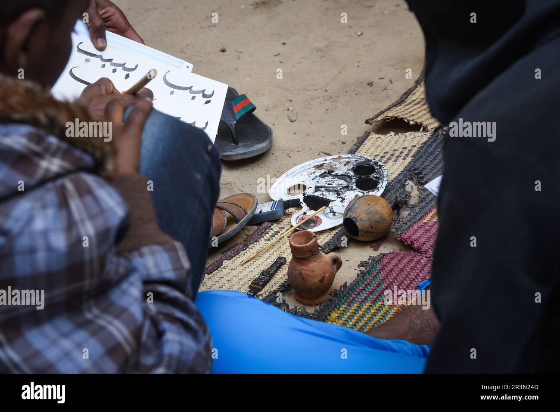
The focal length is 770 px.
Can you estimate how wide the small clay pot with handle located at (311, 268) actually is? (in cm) Probably around 9.6 centimetres.
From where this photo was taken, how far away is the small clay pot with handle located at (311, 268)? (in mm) Looks like 1354 millimetres.
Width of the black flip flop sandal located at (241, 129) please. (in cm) Something like 11.7 centimetres.
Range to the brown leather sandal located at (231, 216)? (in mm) Looks like 1561 millimetres.
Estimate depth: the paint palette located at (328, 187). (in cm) Estimated at 163.5 centimetres.
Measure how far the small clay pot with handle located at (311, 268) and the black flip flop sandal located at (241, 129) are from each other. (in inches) Just about 22.3 inches.
